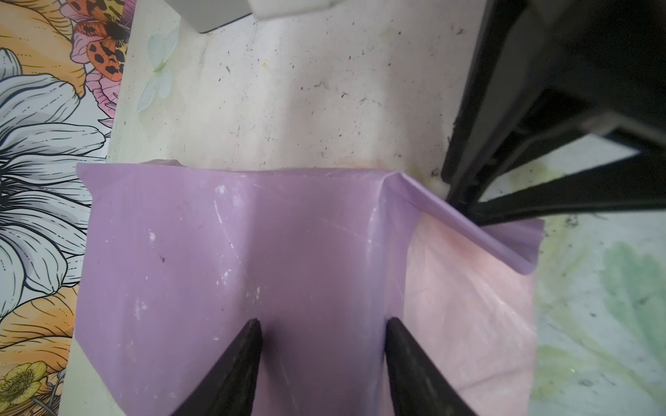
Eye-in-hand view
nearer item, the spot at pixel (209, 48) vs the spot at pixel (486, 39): spot at pixel (486, 39)
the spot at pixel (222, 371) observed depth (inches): 3
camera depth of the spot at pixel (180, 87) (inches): 11
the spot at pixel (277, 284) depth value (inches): 4
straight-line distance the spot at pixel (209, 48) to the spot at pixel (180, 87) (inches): 2
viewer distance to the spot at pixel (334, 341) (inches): 3
